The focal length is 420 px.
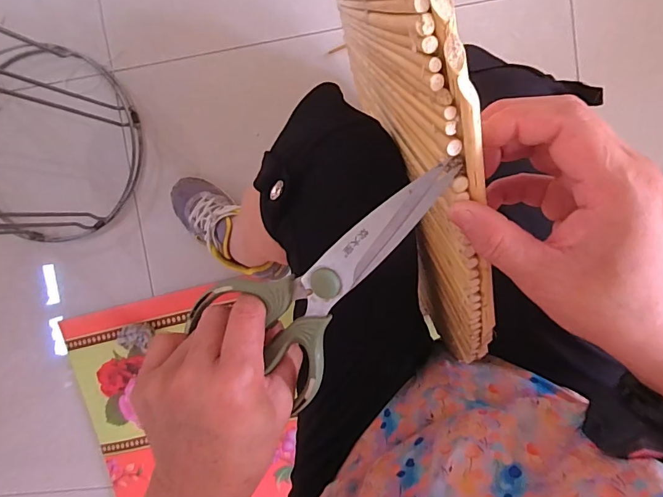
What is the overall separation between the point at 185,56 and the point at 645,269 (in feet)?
2.605

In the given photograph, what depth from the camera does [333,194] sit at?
0.347 meters

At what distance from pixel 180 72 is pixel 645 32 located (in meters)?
0.799

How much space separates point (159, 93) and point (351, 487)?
729 millimetres

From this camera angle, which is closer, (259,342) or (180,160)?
(259,342)

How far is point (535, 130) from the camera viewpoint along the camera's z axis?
178 mm

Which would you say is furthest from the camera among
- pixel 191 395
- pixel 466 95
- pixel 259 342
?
pixel 259 342

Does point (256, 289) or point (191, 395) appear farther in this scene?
point (256, 289)

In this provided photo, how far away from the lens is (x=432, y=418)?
0.350 m

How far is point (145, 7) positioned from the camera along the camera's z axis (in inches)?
29.59

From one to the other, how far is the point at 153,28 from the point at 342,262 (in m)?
0.744

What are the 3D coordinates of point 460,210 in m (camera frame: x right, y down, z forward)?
(0.061, -0.018, 0.195)

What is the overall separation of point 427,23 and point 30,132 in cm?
94.9

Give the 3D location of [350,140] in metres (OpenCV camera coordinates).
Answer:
(0.016, -0.088, 0.340)

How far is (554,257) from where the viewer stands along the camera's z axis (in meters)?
0.187

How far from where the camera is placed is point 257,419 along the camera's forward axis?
22.7 cm

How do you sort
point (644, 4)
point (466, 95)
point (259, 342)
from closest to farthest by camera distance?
point (466, 95) → point (259, 342) → point (644, 4)

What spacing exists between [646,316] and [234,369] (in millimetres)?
196

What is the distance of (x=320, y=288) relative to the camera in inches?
9.11

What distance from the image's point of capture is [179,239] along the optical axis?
831 mm

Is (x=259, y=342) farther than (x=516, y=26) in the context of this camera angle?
No

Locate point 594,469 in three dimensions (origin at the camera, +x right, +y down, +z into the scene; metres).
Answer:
(0.159, 0.133, 0.249)

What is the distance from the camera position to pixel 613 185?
0.550 feet
